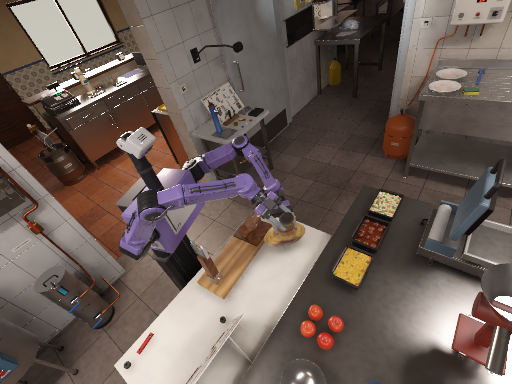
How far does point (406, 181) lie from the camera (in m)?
2.68

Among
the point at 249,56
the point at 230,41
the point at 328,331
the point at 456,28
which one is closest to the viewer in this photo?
the point at 328,331

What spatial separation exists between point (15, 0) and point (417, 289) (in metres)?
7.67

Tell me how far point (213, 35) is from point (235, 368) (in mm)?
2702

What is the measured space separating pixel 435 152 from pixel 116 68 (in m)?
4.80

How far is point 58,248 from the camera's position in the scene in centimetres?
199.2

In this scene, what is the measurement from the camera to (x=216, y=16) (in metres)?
2.44

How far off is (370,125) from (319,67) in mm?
1388

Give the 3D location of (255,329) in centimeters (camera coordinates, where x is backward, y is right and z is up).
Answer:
(-115.3, -0.2, -59.9)

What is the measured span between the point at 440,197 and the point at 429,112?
0.81 m

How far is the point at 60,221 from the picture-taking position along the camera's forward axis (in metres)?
1.98

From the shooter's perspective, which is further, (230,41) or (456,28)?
(230,41)

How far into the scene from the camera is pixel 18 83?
5.37 metres

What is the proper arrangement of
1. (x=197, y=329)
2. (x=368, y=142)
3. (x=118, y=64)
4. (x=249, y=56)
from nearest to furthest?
1. (x=197, y=329)
2. (x=249, y=56)
3. (x=368, y=142)
4. (x=118, y=64)

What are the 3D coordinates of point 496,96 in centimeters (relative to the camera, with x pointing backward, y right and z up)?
(-190.6, 173.1, 68.7)

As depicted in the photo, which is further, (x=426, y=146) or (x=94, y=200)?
(x=94, y=200)

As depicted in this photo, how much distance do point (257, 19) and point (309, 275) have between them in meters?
2.78

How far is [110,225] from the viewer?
10.172 ft

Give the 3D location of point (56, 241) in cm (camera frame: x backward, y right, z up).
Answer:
(-199.9, -150.6, -37.4)

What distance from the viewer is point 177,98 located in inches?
96.60

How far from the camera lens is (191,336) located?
1.19m

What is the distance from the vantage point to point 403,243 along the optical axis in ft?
4.01

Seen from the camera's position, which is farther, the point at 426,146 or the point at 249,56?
the point at 249,56
